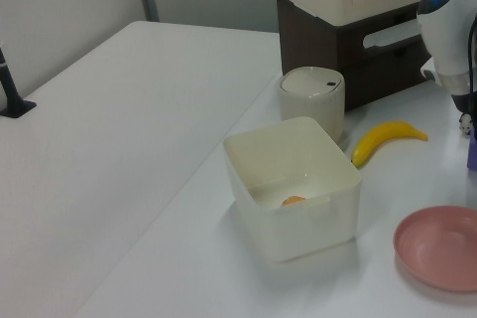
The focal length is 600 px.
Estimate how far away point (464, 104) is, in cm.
105.4
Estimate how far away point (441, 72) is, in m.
1.011
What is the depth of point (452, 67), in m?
0.990
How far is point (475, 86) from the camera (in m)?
1.012
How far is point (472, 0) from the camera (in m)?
0.924
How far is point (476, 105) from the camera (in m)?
1.048
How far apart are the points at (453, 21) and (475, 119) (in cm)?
21.2
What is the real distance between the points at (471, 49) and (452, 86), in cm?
7.5
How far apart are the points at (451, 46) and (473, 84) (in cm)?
9.1
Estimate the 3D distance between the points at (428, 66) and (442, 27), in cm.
14.4
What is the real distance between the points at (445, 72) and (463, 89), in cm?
4.6
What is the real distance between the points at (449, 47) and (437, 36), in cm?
2.7
